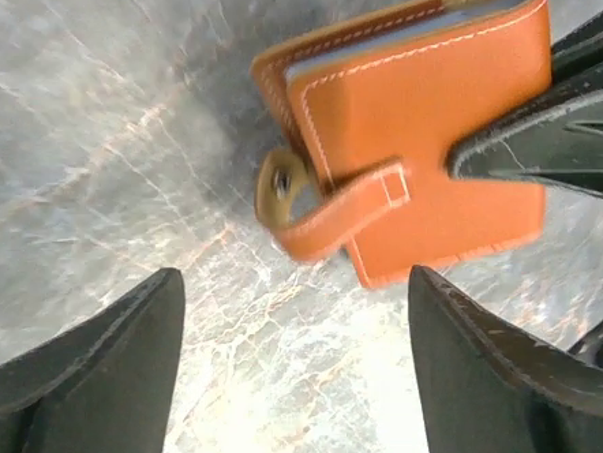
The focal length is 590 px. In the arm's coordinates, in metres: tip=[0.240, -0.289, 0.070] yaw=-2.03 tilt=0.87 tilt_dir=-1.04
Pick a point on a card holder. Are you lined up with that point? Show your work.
Card holder: pixel (382, 86)
Where the gripper would land if lowered vertically: (196, 234)
Gap right in the image ≈ 0.031 m
Gap up in the image ≈ 0.049 m
Image right, in the arm's axes = (cos(yaw), sin(yaw)) = (cos(-2.03), sin(-2.03)) = (-0.443, -0.896)
Image up, in the arm's axes = (-sin(yaw), cos(yaw)) = (0.896, -0.443)
Move = gap right × image right + gap up × image up = 0.031 × (-0.443, -0.896) + 0.049 × (0.896, -0.443) = (0.030, -0.049) m
Target = tip + move = (0.240, -0.289) + (0.030, -0.049) = (0.270, -0.338) m
Length of the move = √(0.030² + (-0.049)²) = 0.057 m
Lined up (within 0.02 m)? 0.057 ≥ 0.02, so no
